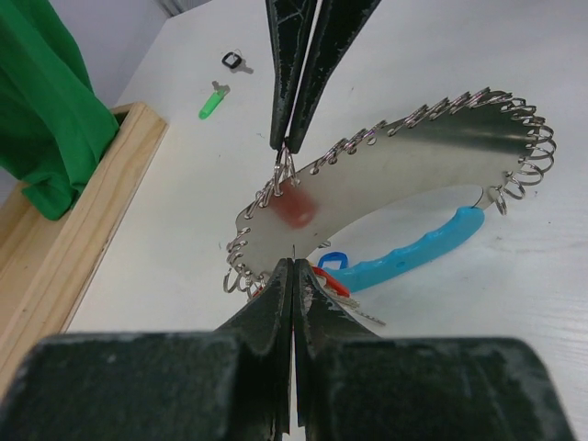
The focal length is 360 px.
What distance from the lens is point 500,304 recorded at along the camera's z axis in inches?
8.43

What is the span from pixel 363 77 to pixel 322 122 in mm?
64

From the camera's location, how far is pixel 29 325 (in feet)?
1.22

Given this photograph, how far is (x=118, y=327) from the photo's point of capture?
36.3cm

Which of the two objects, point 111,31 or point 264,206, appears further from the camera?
point 111,31

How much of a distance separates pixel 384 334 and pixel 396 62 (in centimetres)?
26.6

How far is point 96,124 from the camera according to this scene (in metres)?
0.43

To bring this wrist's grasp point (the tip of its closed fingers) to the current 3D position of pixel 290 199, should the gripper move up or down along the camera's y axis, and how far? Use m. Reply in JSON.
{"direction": "up", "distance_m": 0.029}

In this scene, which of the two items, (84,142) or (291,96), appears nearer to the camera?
(291,96)

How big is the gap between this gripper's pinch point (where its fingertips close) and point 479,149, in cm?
10.4

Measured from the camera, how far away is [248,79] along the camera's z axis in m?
0.48

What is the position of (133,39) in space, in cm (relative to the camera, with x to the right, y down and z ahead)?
(-33.4, -36.1, 71.3)

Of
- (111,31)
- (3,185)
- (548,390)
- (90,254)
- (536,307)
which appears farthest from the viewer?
(111,31)

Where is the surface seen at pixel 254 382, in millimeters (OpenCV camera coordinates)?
(-6, 21, 47)

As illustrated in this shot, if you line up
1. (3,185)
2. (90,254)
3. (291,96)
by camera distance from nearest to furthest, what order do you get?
(291,96)
(90,254)
(3,185)

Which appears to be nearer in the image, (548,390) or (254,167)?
(548,390)

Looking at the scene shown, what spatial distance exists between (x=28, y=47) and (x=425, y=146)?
1.381 feet

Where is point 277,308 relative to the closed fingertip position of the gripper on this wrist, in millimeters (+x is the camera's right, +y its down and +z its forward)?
(-3, 4, -57)

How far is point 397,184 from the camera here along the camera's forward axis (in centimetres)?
18.3

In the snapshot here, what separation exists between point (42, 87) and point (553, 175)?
1.669 ft

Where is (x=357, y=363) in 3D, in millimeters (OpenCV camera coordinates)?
(5, 13, 32)

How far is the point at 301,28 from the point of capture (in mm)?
111

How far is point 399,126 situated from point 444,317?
13.1 cm

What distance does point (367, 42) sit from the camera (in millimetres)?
397

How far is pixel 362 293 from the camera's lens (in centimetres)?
25.8

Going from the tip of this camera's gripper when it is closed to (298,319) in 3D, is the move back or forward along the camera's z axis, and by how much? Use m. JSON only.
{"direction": "back", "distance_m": 0.062}

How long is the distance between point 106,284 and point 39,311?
0.07 metres
